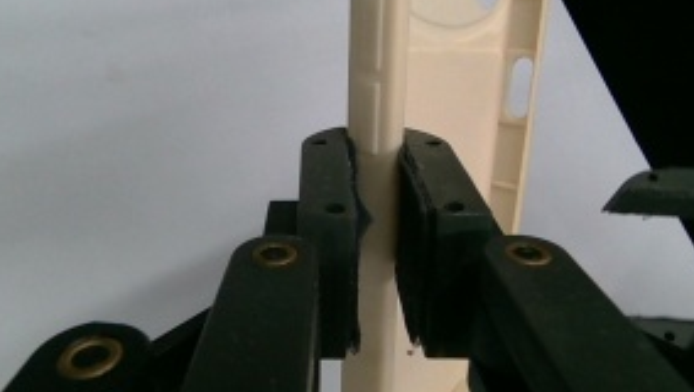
Operator: What's the depth of pixel x=599, y=236 in this frame, in centimetres?
Robot: 39.6
Operator: What's the depth of pixel x=378, y=148 in this frame, in centimetres?
Robot: 9.8
Operator: What's the depth of pixel x=616, y=167 in this frame, in centimetres?
Robot: 44.2
Operator: What's the depth of pixel x=30, y=42 in this frame, in centimetres?
Robot: 20.1
Operator: What's the depth of pixel x=638, y=160 in this frame, in centimetres?
Robot: 47.0
Operator: What's the depth of pixel x=447, y=341 in this frame, in centimetres?
Robot: 8.3
Operator: Can you measure pixel x=378, y=148 to pixel x=447, y=341, in centimetres?
Robot: 3.6
Operator: Say the depth of pixel x=30, y=20. Measure in centimetres.
Robot: 20.3
